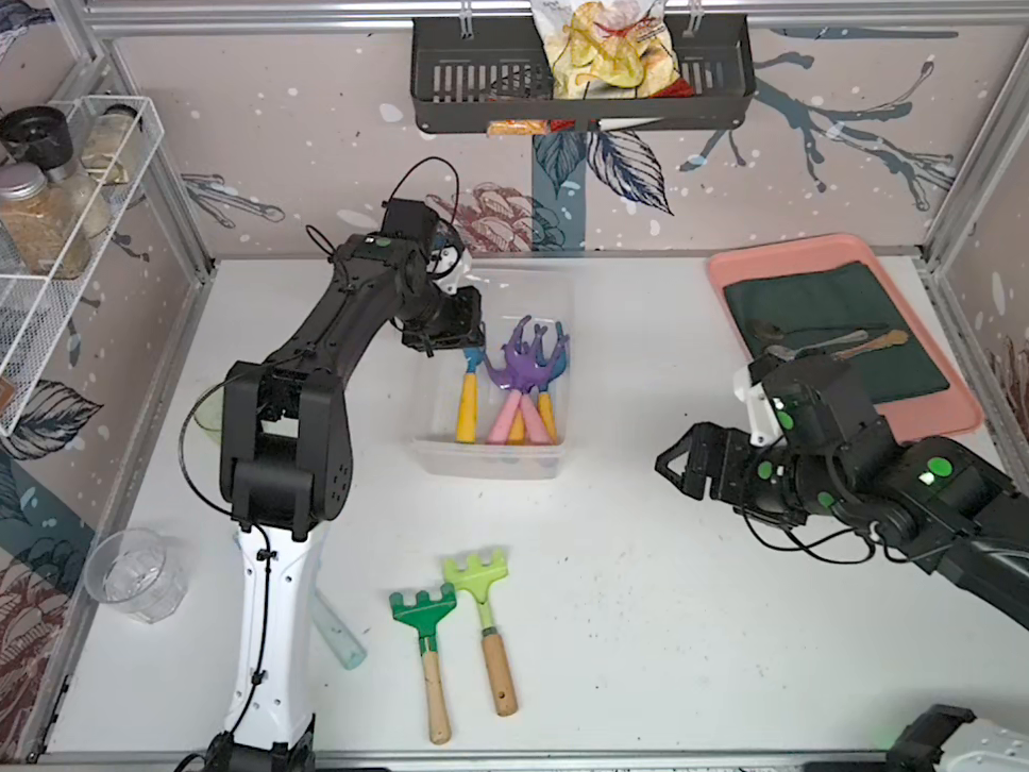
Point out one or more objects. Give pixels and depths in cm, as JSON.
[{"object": "lime green rake wooden handle", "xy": [479, 576], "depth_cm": 90.3}, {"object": "blue fork yellow handle", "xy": [549, 374], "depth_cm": 105.2}, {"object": "metal spoon on cloth", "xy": [776, 351], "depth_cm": 108.9}, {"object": "white wire shelf", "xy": [50, 225], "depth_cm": 73.5}, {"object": "clear glass cup", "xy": [137, 571], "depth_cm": 89.5}, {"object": "dark green cloth", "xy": [841, 312], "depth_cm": 115.1}]
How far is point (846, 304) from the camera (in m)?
1.160
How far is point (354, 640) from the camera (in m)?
0.851
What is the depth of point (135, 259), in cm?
111.4
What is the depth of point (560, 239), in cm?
126.6
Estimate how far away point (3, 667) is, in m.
0.822
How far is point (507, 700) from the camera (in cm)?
79.7
